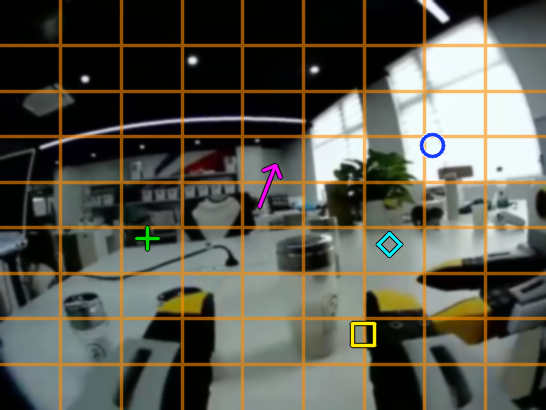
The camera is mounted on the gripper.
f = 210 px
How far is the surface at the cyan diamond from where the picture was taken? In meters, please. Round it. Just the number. 0.6
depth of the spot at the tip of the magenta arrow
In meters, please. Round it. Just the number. 5.5
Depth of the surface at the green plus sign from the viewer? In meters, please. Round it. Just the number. 4.3
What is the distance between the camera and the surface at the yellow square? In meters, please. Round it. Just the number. 0.2
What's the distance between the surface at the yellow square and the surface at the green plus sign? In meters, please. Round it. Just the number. 5.2
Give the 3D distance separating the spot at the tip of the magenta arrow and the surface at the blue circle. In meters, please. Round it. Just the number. 4.1
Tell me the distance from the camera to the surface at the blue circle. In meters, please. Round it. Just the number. 1.8
